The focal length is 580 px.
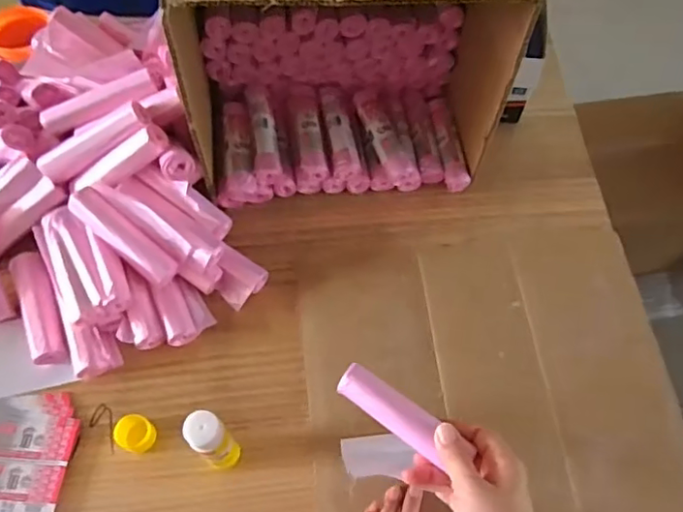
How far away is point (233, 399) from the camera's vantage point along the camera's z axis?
565 millimetres

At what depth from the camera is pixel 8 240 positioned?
60.5cm

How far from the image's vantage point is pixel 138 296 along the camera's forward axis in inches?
22.92

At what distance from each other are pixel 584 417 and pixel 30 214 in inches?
23.00

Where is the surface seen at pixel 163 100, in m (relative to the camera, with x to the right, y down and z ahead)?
(-0.175, -0.153, 0.593)

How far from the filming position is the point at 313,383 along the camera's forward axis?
57.2 centimetres

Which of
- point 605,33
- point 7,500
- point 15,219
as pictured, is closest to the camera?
point 7,500

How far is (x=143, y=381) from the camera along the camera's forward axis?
0.57 metres

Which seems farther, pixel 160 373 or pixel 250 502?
pixel 160 373

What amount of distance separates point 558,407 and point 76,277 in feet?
1.59

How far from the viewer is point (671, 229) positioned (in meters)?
1.17

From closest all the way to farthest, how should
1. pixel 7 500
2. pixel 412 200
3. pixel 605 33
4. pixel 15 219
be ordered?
1. pixel 7 500
2. pixel 15 219
3. pixel 412 200
4. pixel 605 33

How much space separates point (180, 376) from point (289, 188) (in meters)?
0.23

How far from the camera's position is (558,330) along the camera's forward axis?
0.59m

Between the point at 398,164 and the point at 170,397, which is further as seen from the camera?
the point at 398,164

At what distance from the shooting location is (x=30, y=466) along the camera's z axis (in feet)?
1.74

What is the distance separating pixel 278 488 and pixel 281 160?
0.34 meters

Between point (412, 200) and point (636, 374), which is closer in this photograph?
point (636, 374)

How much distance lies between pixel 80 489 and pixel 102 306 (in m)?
0.17

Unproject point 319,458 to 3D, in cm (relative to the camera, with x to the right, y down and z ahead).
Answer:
(-2.1, 18.9, 53.4)

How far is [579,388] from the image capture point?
0.56 metres

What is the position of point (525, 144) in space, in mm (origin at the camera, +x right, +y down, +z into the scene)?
(230, -138, 724)

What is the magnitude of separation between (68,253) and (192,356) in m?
0.16
